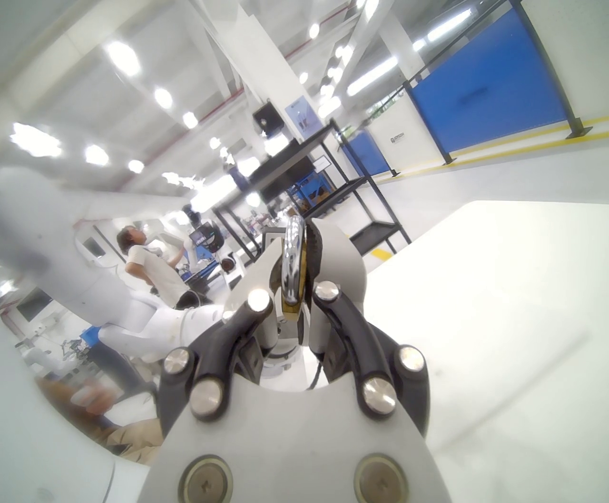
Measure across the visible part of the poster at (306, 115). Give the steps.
Physical size ≈ 28.5 cm
Edge pixels: (294, 124), (313, 110)
Apparent size = √((313 − 294)² + (124 − 110)²) = 24 px
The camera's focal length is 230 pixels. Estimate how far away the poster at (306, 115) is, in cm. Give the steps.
Distance from the camera = focal length × physical size / apparent size = 230 × 28.5 / 24 = 273.1 cm
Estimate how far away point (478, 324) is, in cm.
31.8
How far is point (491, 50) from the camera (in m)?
1.653
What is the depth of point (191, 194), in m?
6.142
